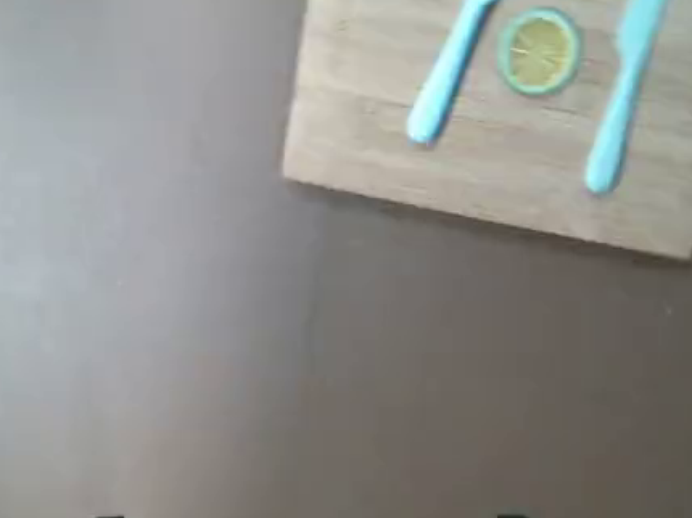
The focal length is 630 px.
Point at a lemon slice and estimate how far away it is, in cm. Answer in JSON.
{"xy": [539, 44], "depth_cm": 45.1}
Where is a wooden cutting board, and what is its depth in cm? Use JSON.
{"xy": [507, 156], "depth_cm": 47.6}
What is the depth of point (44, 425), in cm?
59.3
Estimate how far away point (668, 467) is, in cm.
55.5
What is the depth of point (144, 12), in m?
0.481
